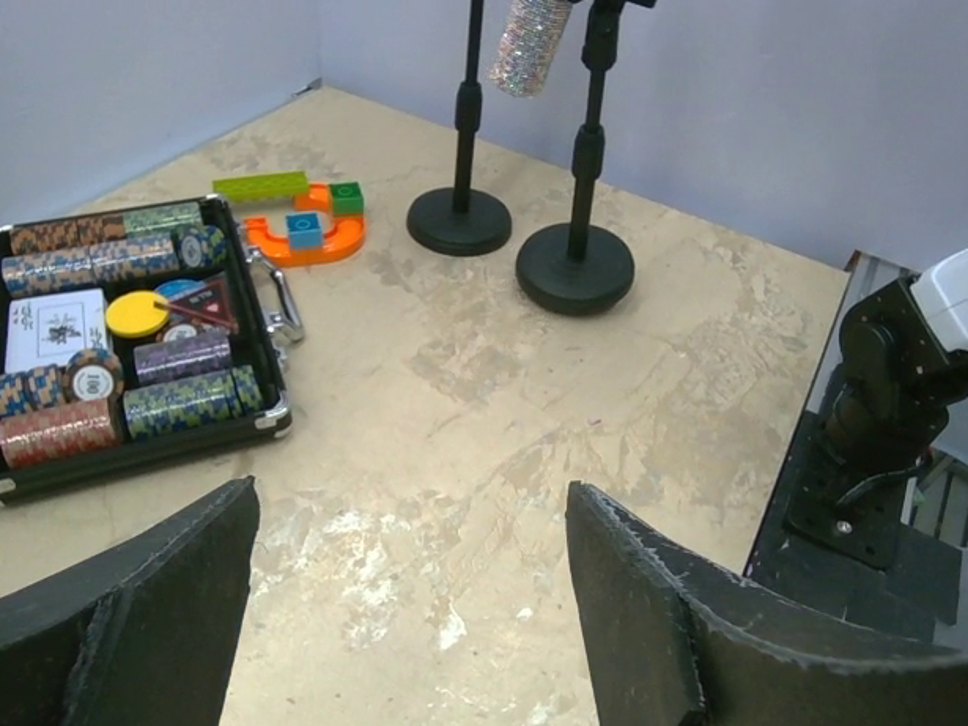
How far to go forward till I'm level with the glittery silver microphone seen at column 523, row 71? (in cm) About 40.5 cm, forward only.
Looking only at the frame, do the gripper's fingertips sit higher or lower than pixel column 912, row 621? In the frame, the gripper's fingertips appear higher than pixel column 912, row 621.
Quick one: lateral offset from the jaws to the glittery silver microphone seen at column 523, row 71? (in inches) 2.5 in to the right or so.
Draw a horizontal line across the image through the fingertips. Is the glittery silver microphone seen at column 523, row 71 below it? No.
